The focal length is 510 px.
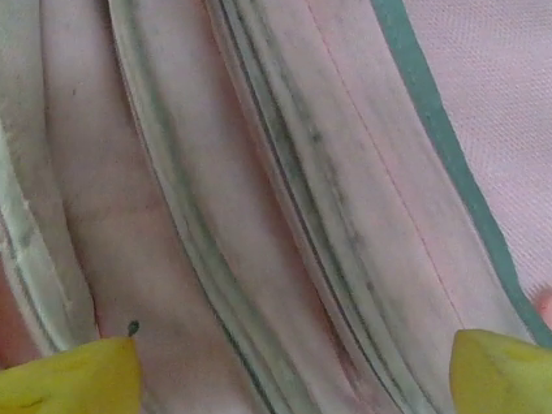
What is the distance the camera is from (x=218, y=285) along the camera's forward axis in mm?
130

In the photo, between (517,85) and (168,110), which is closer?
(168,110)

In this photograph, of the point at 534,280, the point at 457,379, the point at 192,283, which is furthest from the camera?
the point at 534,280

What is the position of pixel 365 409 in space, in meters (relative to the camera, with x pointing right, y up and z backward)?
(0.023, -0.053, -0.136)

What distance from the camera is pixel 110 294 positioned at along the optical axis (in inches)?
4.95

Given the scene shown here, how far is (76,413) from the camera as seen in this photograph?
71 mm

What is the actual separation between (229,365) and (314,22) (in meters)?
0.094

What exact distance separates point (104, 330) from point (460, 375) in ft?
0.263

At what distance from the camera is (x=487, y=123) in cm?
16.9

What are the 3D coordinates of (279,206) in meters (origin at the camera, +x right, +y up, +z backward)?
(0.001, 0.000, -0.137)

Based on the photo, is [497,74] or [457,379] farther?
[497,74]

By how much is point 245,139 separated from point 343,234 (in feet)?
0.122

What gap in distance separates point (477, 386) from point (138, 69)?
10.8 centimetres

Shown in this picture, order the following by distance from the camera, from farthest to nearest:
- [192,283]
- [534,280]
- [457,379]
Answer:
[534,280], [192,283], [457,379]

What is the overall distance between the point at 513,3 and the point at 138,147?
148 mm

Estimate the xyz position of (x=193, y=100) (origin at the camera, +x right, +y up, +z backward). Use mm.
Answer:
(-22, 29, -137)

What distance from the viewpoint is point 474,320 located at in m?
0.134

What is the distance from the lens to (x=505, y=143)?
0.556ft

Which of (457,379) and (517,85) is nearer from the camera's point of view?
(457,379)

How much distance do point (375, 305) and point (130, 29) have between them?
9.8 centimetres

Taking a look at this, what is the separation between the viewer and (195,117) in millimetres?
136

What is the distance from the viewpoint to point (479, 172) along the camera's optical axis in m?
0.163

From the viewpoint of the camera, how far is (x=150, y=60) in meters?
0.135
